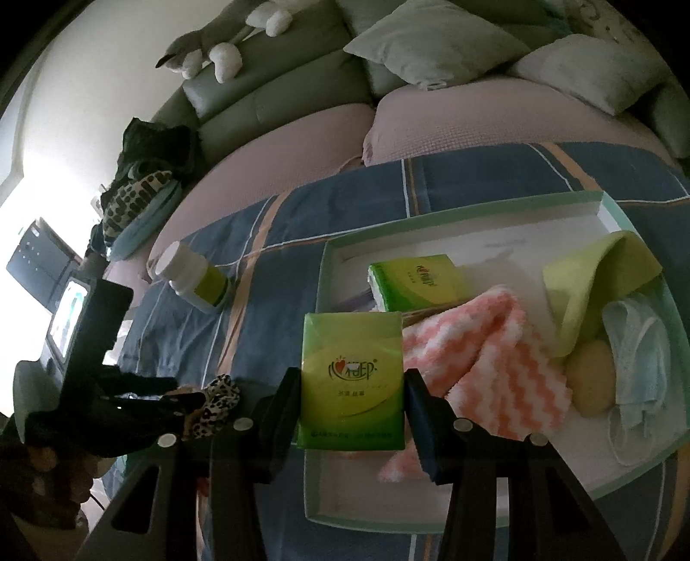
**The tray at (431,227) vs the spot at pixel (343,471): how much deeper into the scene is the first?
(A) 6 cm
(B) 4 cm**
A

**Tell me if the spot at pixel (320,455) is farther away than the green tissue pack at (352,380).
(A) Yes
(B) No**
A

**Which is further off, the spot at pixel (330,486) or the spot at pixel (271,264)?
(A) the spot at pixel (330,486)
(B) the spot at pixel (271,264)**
B

